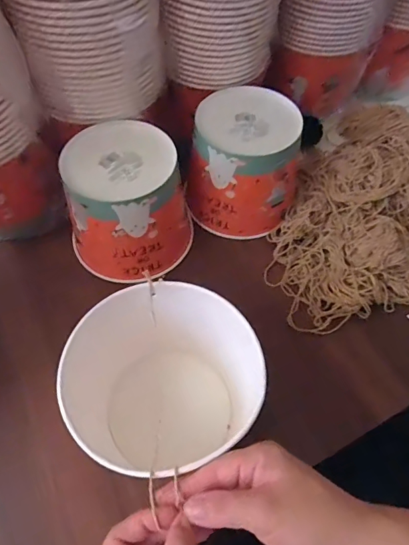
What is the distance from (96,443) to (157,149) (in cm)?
32.5

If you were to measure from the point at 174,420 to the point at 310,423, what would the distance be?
5.78 inches

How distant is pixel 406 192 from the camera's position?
54.2 centimetres

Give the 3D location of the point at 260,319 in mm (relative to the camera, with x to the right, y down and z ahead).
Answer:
(69, 58, 514)

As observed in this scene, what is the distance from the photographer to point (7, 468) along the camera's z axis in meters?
0.425

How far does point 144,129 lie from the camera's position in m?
0.498

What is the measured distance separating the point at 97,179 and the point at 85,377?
21.4 cm

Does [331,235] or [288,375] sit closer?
[288,375]

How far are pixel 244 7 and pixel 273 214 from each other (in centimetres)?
25.1

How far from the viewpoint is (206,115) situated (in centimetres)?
51.0

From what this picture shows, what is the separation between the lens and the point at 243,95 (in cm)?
52.9

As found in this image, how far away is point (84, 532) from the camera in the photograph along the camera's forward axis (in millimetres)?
395

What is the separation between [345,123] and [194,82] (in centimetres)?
27.9

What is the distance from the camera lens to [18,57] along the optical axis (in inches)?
16.70

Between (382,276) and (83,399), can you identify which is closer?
(83,399)

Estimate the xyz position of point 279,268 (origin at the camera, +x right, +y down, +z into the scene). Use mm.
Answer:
(100, -5, 559)

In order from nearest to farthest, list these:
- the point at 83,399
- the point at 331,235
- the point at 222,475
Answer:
1. the point at 222,475
2. the point at 83,399
3. the point at 331,235

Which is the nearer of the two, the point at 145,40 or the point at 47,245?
the point at 145,40

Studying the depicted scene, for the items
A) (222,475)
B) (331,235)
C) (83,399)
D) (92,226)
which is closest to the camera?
(222,475)

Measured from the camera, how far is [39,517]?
15.84 inches

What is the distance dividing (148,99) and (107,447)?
0.401 metres

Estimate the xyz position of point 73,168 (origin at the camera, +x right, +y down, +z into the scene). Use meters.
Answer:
(-0.147, -0.117, 0.470)

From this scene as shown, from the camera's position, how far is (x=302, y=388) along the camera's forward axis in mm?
470
